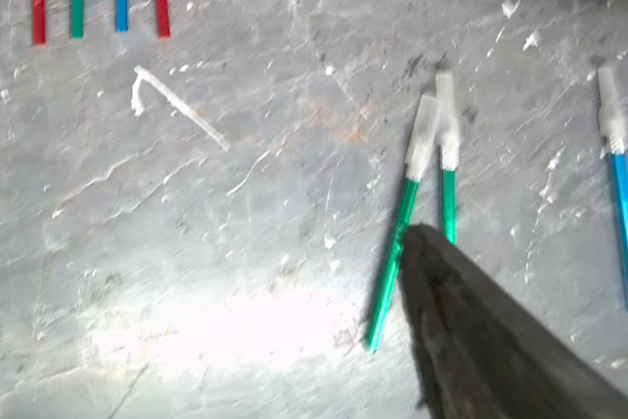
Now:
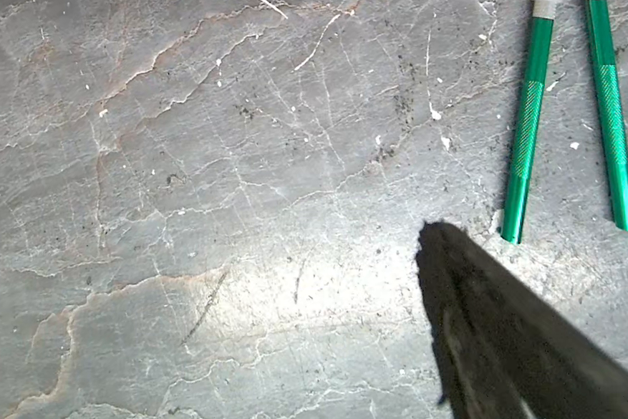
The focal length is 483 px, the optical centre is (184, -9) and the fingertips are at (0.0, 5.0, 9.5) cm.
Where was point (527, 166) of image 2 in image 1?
[388, 290]
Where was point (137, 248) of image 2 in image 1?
[69, 341]
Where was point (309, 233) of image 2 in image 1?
[220, 334]
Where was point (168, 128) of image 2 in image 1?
[114, 233]
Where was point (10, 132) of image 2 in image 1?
out of view
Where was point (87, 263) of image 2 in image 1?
[21, 352]
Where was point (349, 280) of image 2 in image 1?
[245, 376]
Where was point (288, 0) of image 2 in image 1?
[230, 135]
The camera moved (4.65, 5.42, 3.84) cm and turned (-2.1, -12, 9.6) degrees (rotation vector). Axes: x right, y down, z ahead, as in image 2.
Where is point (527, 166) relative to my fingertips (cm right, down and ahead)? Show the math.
In image 1: (388, 290)
Lens distortion: small, but non-square pixels can throw off triangulation
Depth ≈ 21.1 cm
Right of the camera ≈ 15.0 cm
Down from the camera ≈ 7.2 cm
Offset = (right, down, depth) − fingertips = (15.0, 7.2, 21.1) − (0.0, 5.0, 9.5) = (15.0, 2.2, 11.6) cm
If I closed now, would that point be between the fingertips? no
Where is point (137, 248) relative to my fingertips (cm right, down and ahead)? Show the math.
In image 1: (69, 341)
Lens distortion: small
Corrected for the turn = (69, 341) rotated by (2.1, 12, -9.6) degrees = (229, 315)
Parallax in x = 229 − 137 = 92 px
Pixels from centre = 229 − 184 = 45 px
Depth = (focal length × move right − pixels from centre × move ahead) ÷ parallax = (483 × 4.65 − 45 × 3.84) ÷ 92 = (2245.95 − 172.8) ÷ 92 = 2073.15 ÷ 92 = 22.5 cm
Right of the camera ≈ -2.2 cm
Down from the camera ≈ 11.2 cm
Offset = (right, down, depth) − fingertips = (-2.2, 11.2, 22.5) − (0.0, 5.0, 9.5) = (-2.2, 6.2, 13.0) cm
If I closed now, would that point be between the fingertips? no
